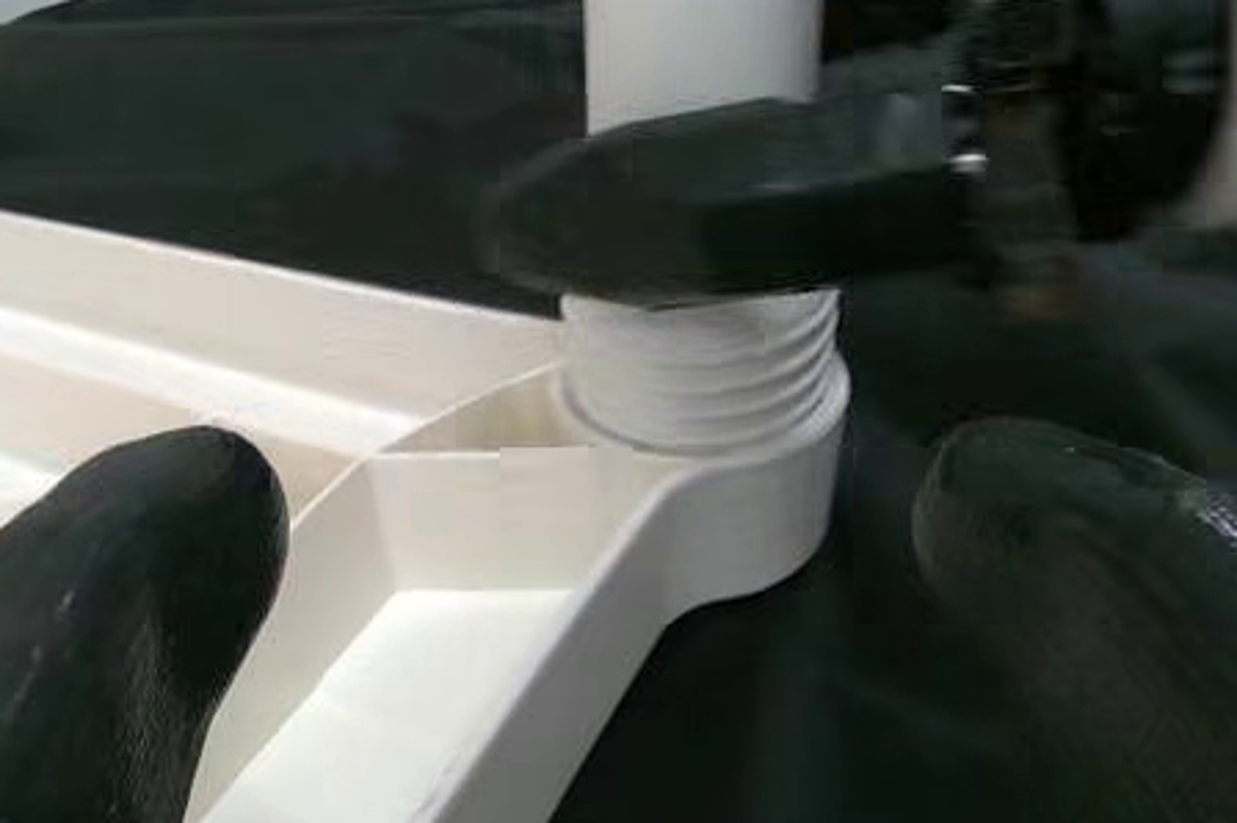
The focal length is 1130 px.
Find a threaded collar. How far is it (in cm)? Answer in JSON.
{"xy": [708, 363], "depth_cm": 18.2}
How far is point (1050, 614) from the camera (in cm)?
8.0
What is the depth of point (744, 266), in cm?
14.2
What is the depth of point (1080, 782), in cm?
7.7
